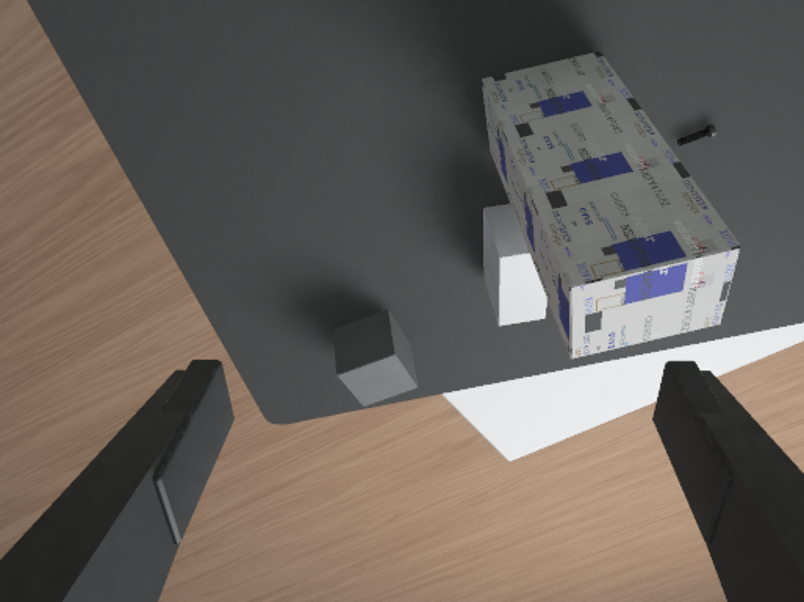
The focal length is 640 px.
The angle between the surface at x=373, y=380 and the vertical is 90°.
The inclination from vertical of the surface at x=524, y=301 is 90°.
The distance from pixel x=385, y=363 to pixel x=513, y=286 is 11.1 centimeters.
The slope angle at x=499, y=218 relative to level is 90°.
